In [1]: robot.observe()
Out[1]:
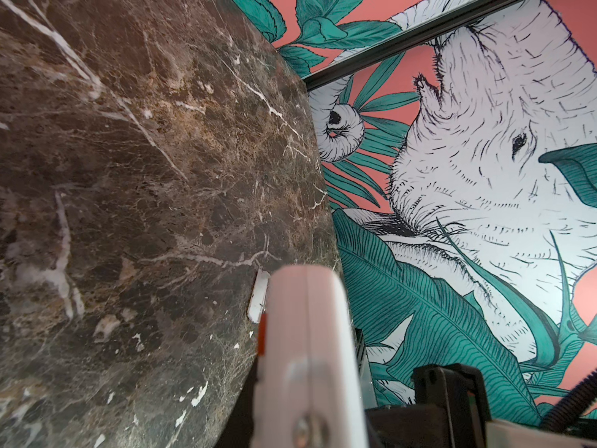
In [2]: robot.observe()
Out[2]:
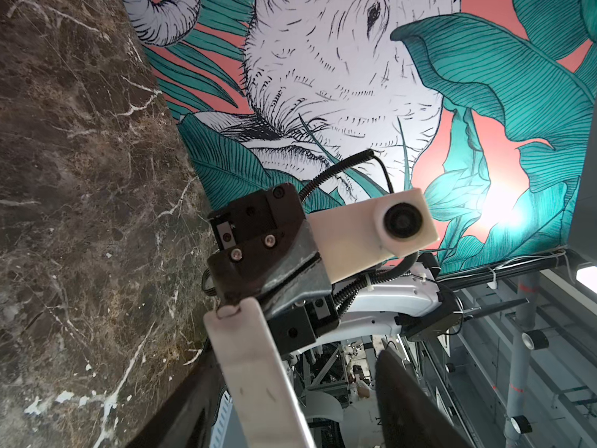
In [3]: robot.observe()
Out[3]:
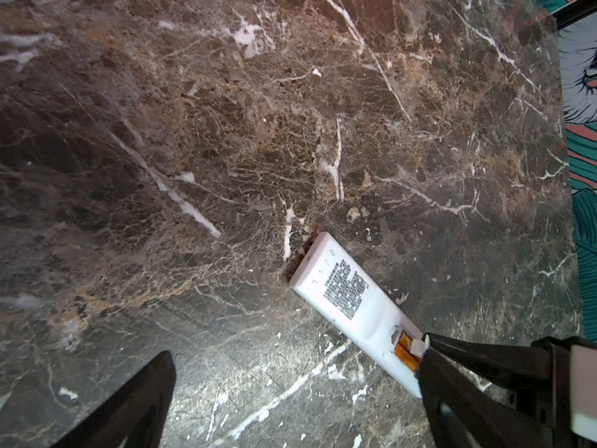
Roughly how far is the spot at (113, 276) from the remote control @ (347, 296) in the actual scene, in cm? Around 16.0 cm.
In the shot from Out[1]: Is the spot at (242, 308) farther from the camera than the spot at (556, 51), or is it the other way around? The spot at (556, 51).
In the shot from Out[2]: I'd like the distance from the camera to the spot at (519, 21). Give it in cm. Around 53.6 cm.
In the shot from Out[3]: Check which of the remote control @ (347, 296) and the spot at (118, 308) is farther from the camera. The remote control @ (347, 296).
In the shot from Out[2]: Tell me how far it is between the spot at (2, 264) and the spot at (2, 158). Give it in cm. Around 9.2 cm.
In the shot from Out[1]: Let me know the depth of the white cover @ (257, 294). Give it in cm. Around 32.4 cm.
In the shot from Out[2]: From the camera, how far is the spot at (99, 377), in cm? Around 27.1 cm.
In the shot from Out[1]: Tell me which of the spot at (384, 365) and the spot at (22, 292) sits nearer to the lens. The spot at (22, 292).
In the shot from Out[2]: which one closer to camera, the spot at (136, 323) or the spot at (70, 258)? The spot at (70, 258).
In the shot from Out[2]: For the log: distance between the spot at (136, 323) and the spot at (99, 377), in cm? Around 6.9 cm.
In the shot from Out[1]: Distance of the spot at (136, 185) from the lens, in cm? Around 20.0 cm.
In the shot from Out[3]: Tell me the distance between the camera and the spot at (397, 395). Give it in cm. Around 26.0 cm.
